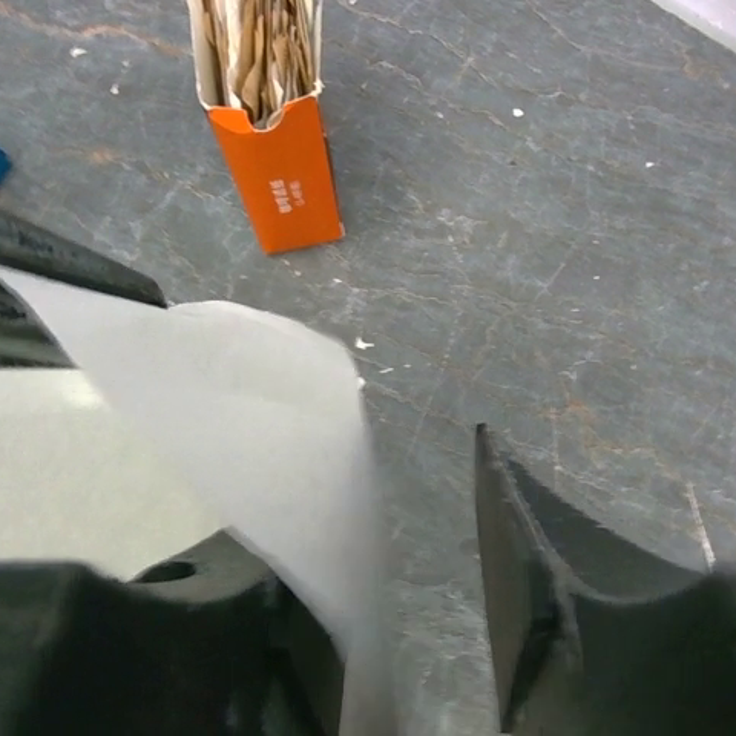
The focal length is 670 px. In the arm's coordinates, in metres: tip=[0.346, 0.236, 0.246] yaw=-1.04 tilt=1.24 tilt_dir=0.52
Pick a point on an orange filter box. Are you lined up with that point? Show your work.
Orange filter box: at (276, 157)
Going straight down, the gripper lands at: (414, 544)
Error right in the image ≈ -0.071 m
Error up in the image ≈ 0.180 m
Image right, in the arm's axes = (cos(yaw), sin(yaw)) = (cos(-1.04), sin(-1.04)) = (0.506, -0.862)
Image up, in the arm's axes = (-sin(yaw), cos(yaw)) = (0.862, 0.506)
Move = error right × image right + error up × image up = -0.071 × (0.506, -0.862) + 0.180 × (0.862, 0.506) = (0.119, 0.152) m
Target = tip + move = (0.346, 0.236) + (0.119, 0.152) = (0.465, 0.388) m
Distance to move = √(0.119² + 0.152²) = 0.193 m
Lined up (within 0.02 m)? 0.193 ≥ 0.02, so no
